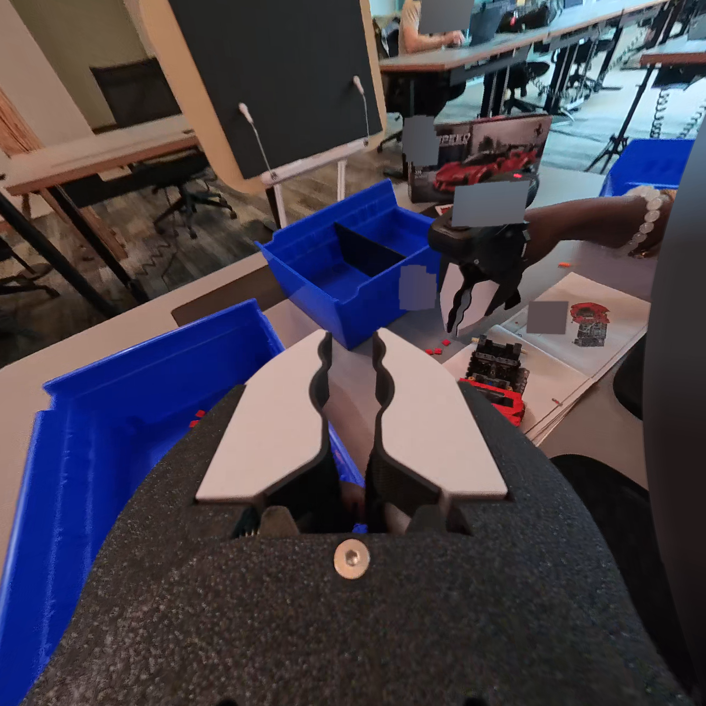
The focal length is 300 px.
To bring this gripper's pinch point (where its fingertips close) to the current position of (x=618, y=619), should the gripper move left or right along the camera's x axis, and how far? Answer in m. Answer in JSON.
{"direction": "right", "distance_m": 0.041}

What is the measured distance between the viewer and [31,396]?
0.427 meters

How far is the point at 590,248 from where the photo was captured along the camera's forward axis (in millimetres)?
506

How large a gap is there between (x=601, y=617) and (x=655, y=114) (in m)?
2.622

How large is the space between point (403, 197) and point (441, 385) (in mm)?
776

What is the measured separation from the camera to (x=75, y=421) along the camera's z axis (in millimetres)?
288

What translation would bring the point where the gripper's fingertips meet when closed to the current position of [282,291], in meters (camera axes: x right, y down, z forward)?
(-0.120, -0.097, 0.363)

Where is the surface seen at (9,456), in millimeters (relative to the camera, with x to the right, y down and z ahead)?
(-420, 126, 362)

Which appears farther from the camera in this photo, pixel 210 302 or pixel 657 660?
pixel 210 302

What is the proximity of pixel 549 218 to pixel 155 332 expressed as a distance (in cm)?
57.8

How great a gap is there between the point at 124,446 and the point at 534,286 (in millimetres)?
590

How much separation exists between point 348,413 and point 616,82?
5705 mm

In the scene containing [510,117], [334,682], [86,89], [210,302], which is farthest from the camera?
[86,89]

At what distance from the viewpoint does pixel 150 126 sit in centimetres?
160.4

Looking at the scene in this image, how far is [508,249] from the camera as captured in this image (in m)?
0.296

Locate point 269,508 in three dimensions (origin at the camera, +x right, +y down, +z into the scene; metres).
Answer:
(-0.017, 0.032, 0.061)

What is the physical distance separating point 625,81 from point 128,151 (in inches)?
214.18

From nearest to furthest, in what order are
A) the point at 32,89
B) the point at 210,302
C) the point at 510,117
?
1. the point at 210,302
2. the point at 510,117
3. the point at 32,89

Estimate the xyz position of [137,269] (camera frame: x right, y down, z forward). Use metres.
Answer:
(-1.561, -0.604, 2.148)

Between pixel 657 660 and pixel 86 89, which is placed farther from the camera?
pixel 86 89

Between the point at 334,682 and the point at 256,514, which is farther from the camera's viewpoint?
the point at 256,514

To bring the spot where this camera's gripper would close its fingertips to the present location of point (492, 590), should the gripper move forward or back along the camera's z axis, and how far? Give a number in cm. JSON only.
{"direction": "back", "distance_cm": 9.8}

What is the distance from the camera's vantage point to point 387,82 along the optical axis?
266.6 centimetres

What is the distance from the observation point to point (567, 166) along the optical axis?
92.80 inches

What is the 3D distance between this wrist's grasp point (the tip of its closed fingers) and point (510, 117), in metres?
0.692

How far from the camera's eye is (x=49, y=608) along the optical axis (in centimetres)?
18.8

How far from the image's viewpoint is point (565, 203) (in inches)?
12.46
